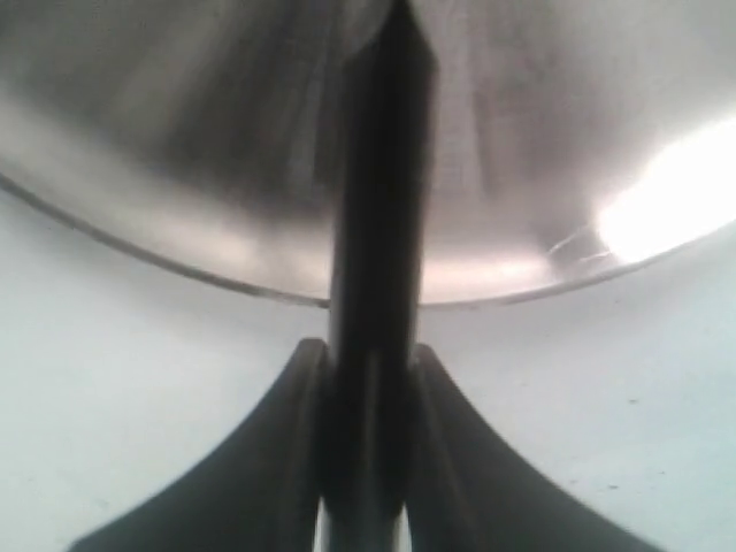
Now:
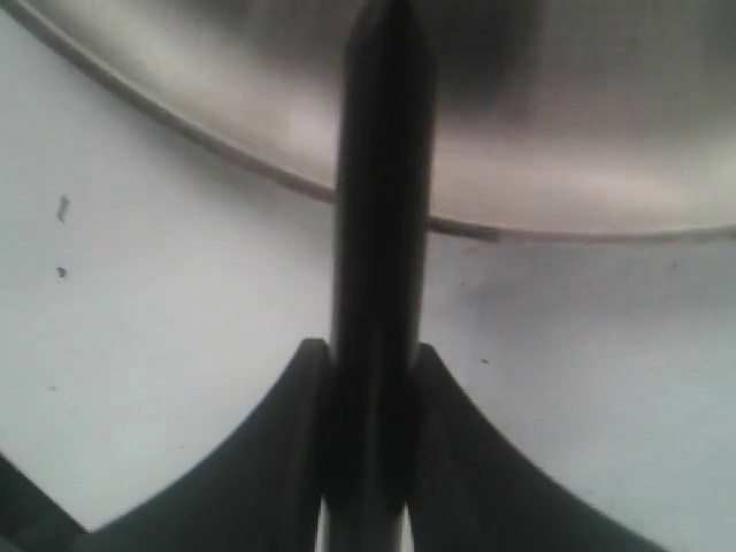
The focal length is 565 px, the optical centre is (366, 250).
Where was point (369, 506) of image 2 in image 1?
moved
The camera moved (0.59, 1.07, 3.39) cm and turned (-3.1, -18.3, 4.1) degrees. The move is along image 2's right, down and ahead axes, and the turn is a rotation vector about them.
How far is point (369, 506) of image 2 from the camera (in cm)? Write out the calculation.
Same point in image 1: it moved, so can't triangulate
Depth ≈ 10.3 cm
